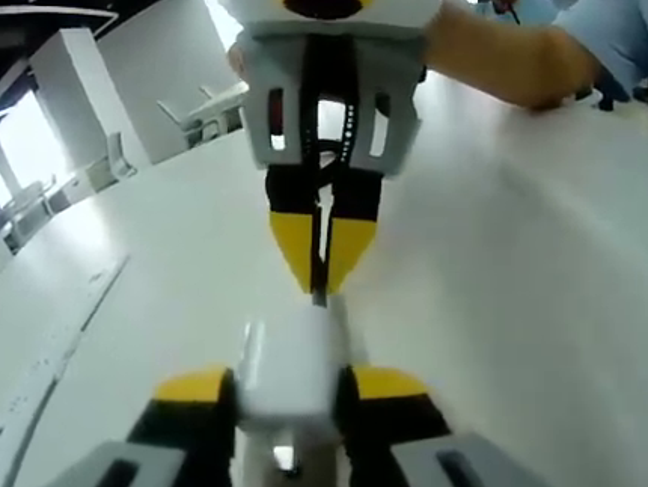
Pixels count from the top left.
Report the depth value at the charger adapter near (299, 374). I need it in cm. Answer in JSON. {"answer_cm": 9.6}
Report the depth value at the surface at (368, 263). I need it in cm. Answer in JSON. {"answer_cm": 18.6}
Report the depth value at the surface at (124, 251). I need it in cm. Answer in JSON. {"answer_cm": 30.8}
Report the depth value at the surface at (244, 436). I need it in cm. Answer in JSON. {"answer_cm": 11.6}
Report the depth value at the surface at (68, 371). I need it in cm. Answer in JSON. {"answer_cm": 16.6}
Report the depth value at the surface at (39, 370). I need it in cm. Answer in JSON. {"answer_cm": 16.6}
